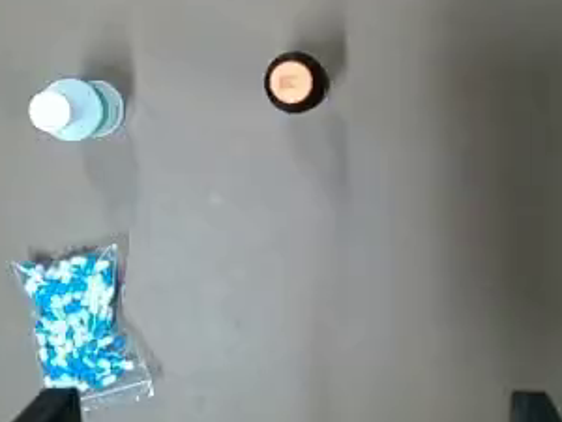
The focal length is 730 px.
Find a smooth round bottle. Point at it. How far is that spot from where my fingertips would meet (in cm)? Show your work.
Where the fingertips would meet: at (300, 402), depth ≈ 15.6 cm
Smooth round bottle: at (77, 111), depth ≈ 52.7 cm
Ahead = object depth − fingertip depth = 52.7 − 15.6 = 37.1 cm
Right of the fingertips ≈ -18.1 cm
Down from the fingertips ≈ -9.0 cm
Straight-line distance = √(ahead² + right² + down²) = √(37.1² + (-18.1)² + (-9.0)²) = 42.2 cm
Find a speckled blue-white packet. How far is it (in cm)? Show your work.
Position in the image: (87, 321)
Edges: (65, 252), (106, 399)
Size in the image = √((106 − 65)² + (399 − 252)²) = 153 px
True size ≈ 13.2 cm
Depth = focal length × true size ÷ size in the image = 730 × 13.2 ÷ 153 = 63.0 cm
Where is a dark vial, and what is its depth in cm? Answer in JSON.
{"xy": [295, 85], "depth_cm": 51.0}
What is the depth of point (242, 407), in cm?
62.8
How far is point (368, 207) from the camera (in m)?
0.61
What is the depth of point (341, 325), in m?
0.62
